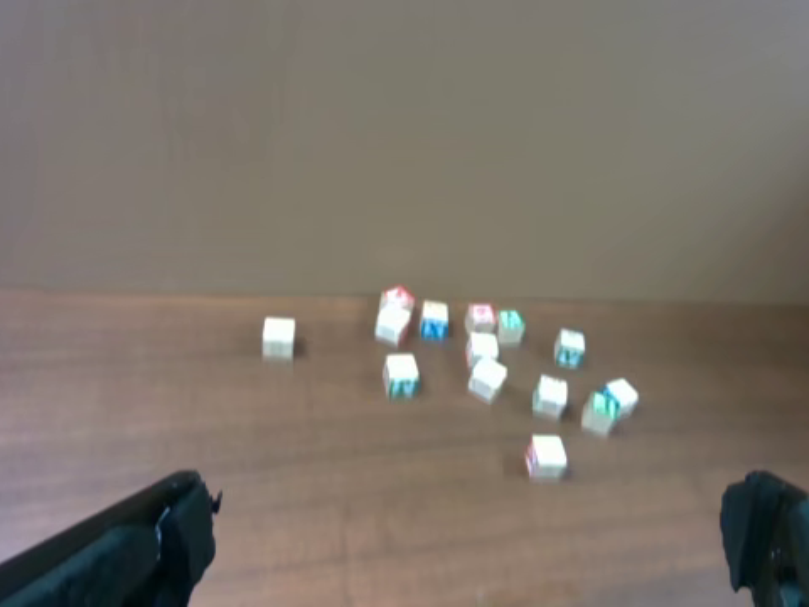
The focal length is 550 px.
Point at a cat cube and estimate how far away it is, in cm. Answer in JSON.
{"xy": [545, 456], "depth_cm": 52.7}
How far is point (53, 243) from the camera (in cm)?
55.1
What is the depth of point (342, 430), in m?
0.53
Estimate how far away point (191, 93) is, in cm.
49.1
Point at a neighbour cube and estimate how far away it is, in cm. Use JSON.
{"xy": [551, 390], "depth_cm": 59.8}
